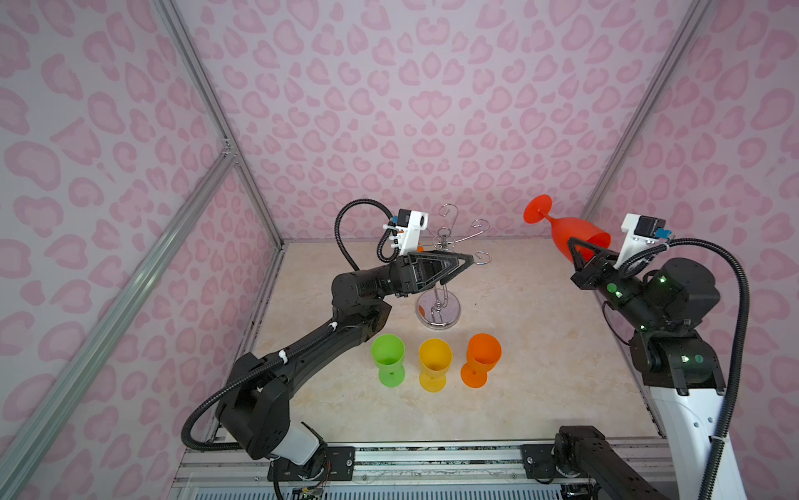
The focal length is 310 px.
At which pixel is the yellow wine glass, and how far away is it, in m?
(435, 356), 0.813 m
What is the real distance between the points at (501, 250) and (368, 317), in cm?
80.1
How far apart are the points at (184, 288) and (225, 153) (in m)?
0.406
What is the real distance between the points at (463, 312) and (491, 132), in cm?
56.6
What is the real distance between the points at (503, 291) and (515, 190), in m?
0.357
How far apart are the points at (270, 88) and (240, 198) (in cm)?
36.0
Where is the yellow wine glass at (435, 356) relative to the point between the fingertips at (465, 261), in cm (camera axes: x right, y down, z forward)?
-2.4, 24.3, 30.0
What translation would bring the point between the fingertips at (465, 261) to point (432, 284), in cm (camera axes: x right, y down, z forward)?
-5.6, 3.7, -2.4
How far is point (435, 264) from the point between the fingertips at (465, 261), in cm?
8.1
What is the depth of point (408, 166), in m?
1.031
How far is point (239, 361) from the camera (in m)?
0.448
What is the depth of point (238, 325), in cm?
100.8
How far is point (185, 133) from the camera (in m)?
0.780
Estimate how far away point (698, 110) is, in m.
0.742
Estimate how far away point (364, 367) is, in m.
0.904
